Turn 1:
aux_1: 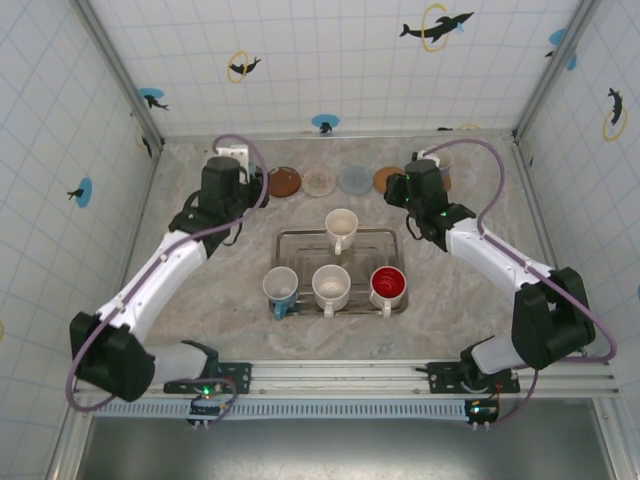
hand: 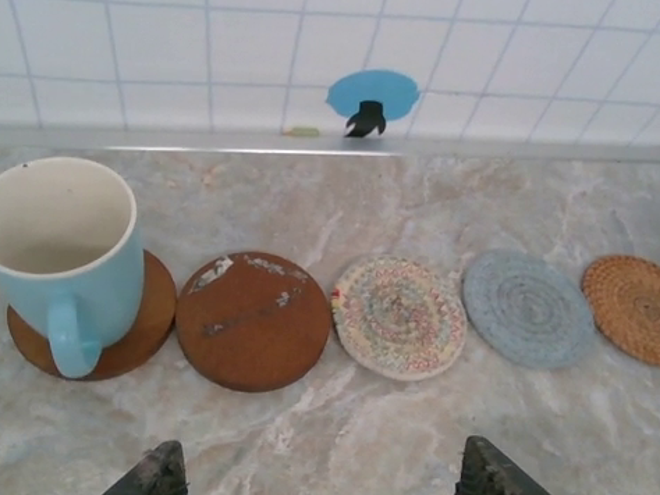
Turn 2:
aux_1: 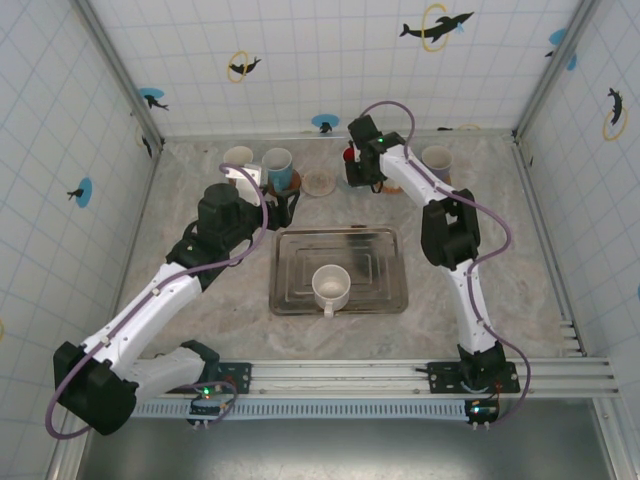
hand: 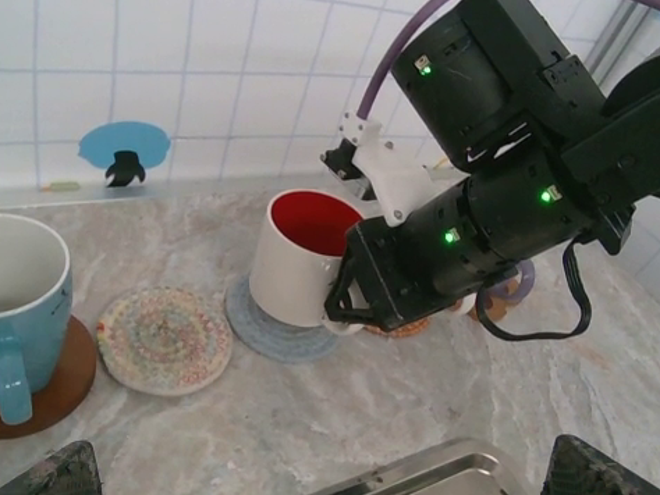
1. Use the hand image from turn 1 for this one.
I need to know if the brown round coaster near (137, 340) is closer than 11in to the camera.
Nope
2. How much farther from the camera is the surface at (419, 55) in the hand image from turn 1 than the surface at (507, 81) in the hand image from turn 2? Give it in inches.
10.1in
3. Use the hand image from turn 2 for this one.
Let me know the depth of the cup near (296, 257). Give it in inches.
15.2in
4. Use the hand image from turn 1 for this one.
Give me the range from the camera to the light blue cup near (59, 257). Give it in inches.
13.3in
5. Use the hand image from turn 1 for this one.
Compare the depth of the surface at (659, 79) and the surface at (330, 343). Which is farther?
The surface at (659, 79)
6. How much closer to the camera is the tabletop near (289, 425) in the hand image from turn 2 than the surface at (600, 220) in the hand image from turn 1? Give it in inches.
4.7in
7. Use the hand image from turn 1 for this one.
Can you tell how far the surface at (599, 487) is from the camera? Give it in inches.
14.1in
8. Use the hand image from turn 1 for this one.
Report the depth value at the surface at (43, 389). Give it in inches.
13.2in
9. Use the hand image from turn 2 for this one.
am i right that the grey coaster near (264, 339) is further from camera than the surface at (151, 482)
Yep
